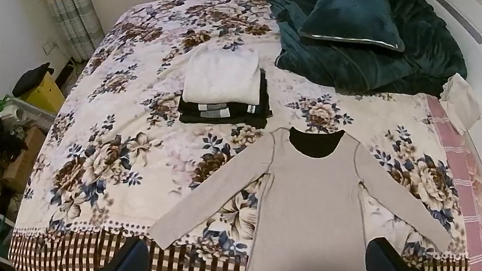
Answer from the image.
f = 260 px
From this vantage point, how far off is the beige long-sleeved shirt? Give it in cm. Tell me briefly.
Looking through the camera, the beige long-sleeved shirt is about 64.0 centimetres away.
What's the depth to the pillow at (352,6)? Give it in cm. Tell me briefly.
Seen from the camera, the pillow at (352,6) lies at a depth of 83.8 centimetres.
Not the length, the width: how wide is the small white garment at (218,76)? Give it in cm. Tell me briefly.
The physical width of the small white garment at (218,76) comes out to 23.5 centimetres.
